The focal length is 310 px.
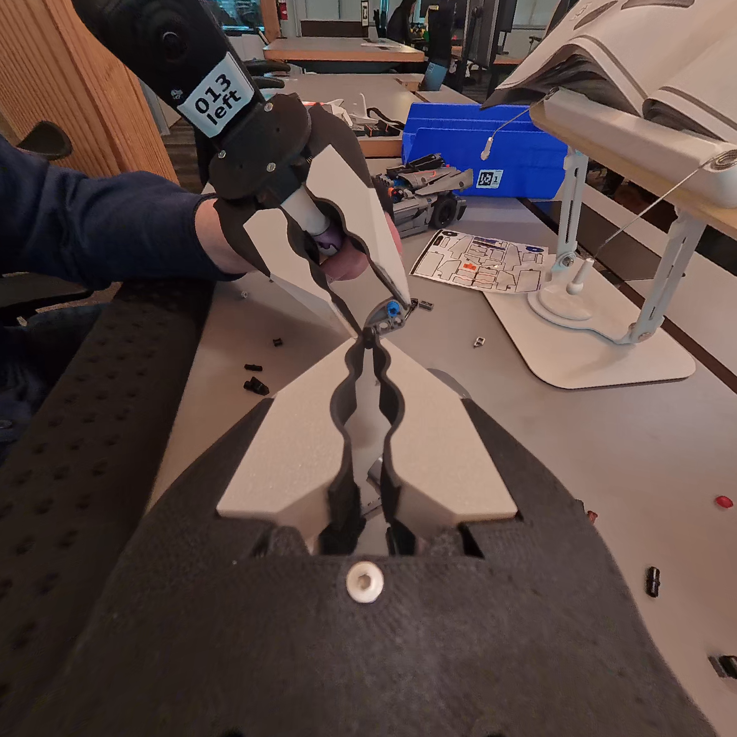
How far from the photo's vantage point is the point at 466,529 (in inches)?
2.42

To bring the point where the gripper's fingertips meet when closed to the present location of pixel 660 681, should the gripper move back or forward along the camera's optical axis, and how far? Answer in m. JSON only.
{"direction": "back", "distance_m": 0.109}

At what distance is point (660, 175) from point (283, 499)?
0.29 m

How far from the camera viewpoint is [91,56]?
504 millimetres

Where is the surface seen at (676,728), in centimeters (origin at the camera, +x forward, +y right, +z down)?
(3.9, 3.9, 4.6)

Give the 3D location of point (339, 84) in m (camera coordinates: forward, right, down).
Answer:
(1.240, -0.118, -1.139)

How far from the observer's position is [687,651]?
0.17 metres

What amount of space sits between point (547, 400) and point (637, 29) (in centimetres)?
26.6

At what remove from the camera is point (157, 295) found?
336 millimetres

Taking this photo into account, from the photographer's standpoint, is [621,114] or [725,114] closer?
[725,114]

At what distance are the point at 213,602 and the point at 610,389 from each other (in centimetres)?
34.6

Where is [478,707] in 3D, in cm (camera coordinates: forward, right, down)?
(3.8, 1.4, 4.2)

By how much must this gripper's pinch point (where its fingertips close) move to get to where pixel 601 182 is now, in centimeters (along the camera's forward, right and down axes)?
(198.1, 160.8, -126.8)

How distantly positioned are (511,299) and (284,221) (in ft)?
0.96

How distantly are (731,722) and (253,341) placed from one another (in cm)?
39.7

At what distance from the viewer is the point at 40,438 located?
22.2cm

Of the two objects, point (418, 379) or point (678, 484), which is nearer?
point (418, 379)

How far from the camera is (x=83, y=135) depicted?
0.55 meters

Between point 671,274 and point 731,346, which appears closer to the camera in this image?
point 671,274

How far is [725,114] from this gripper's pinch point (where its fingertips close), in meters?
0.23

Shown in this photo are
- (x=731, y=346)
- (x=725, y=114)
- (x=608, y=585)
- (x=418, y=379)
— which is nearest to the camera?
(x=608, y=585)

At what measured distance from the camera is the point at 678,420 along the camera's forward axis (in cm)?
26.6

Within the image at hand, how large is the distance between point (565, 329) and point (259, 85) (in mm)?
1252

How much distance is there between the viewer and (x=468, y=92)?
400.9cm

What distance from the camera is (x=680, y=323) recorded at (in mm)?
351

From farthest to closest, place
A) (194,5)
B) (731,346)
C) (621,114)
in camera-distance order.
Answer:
(731,346) > (621,114) > (194,5)

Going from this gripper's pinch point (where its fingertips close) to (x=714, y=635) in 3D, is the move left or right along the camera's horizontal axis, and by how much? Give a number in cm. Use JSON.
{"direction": "right", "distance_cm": 19.3}
